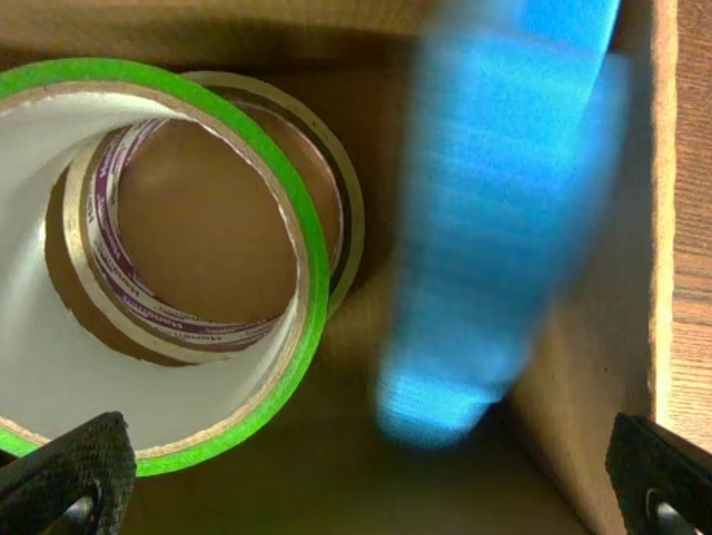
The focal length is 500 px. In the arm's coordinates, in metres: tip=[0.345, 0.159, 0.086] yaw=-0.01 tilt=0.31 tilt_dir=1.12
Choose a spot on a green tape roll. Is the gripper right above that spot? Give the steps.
Green tape roll: at (45, 74)
Where the gripper would land: (342, 311)
Offset right in the image ≈ -0.065 m
Offset up in the image ≈ 0.069 m
Image right, in the arm's axes = (cos(yaw), sin(yaw)) = (cos(-0.01), sin(-0.01)) = (1.000, -0.010)
Image up, in the arm's axes = (-sin(yaw), cos(yaw)) = (0.010, 1.000)
Move = offset right × image right + offset up × image up = -0.065 × (1.000, -0.010) + 0.069 × (0.010, 1.000) = (-0.064, 0.070) m
Target = tip + move = (0.345, 0.159) + (-0.064, 0.070) = (0.281, 0.229) m
Distance to move = √((-0.064)² + 0.070²) = 0.095 m
Lined up (within 0.02 m)? 0.095 ≥ 0.02, so no
